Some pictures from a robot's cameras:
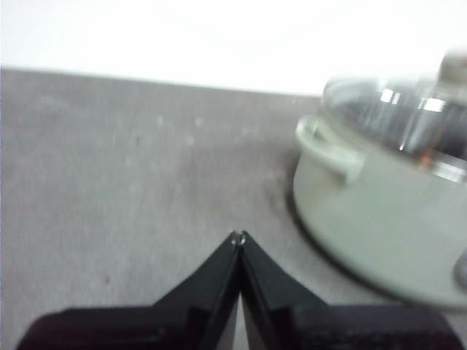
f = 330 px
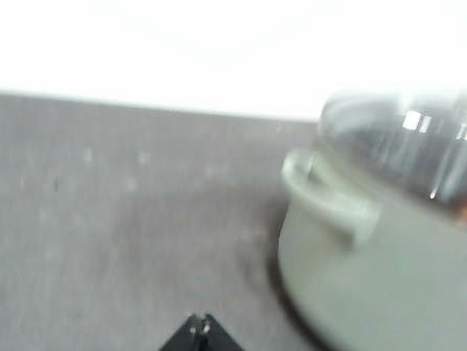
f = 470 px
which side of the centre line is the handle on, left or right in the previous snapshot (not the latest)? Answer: right
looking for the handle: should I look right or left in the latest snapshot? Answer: right
